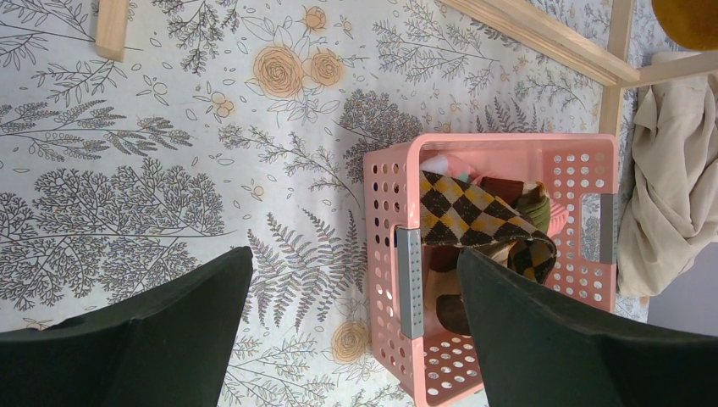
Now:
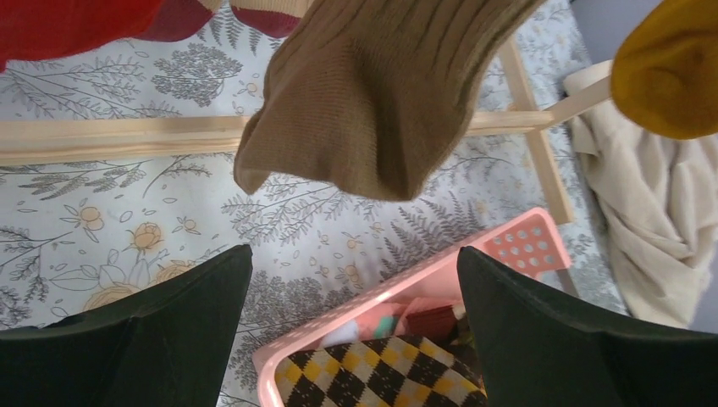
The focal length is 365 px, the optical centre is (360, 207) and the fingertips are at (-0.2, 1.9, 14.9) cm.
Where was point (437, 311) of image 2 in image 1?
[510, 182]
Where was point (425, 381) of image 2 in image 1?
[499, 216]
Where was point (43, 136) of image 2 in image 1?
out of view
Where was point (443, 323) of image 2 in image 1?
[511, 192]
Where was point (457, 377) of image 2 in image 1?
[525, 221]
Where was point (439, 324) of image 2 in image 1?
[508, 191]
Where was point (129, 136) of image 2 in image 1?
out of view
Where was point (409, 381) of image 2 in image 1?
[485, 214]
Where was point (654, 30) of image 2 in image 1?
out of view
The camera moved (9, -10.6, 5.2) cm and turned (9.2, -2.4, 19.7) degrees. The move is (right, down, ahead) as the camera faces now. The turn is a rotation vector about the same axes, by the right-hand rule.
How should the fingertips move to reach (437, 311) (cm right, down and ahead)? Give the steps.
In image 1: (510, 182)
Lens distortion: small
Without the rotation = (510, 182) rotated by (-9.2, 2.4, -19.7) degrees = (519, 187)
Disparity in y = 187 - 311 = -124 px
Pixels from centre = 187 - 207 = -20 px
Depth = (focal length * move down - pixels from centre * move ahead) / disparity = (365 * (-10.6) - (-20) * 5.2) / (-124) = (-3869 - (-104)) / (-124) = -3765 / (-124) = 30.4 cm
Right of the camera = (x - centre x) * depth / focal length = (437 - 360) * 30.4 / 365 = 6.4 cm
Down from the camera = (y - centre y) * depth / focal length = (311 - 207) * 30.4 / 365 = 8.7 cm
From the fingertips = (right, down, depth) - fingertips = (6.4, 8.7, 30.4) - (-0.2, 1.9, 14.9) = (6.6, 6.8, 15.5) cm
Would closing now pinch that exact spot? no
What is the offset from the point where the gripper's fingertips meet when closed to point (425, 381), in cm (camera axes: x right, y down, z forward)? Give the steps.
In image 1: (499, 216)
Lens distortion: small
Without the rotation = (499, 216) rotated by (-9.2, 2.4, -19.7) degrees = (522, 223)
Disparity in y = 223 - 381 = -158 px
Pixels from centre = 223 - 207 = 16 px
Depth = (focal length * move down - pixels from centre * move ahead) / disparity = (365 * (-10.6) - 16 * 5.2) / (-158) = (-3869 - 83.2) / (-158) = -3952.2 / (-158) = 25.0 cm
Right of the camera = (x - centre x) * depth / focal length = (425 - 360) * 25.0 / 365 = 4.5 cm
Down from the camera = (y - centre y) * depth / focal length = (381 - 207) * 25.0 / 365 = 11.9 cm
From the fingertips = (right, down, depth) - fingertips = (4.5, 11.9, 25.0) - (-0.2, 1.9, 14.9) = (4.7, 10.0, 10.1) cm
Would closing now pinch that exact spot? no
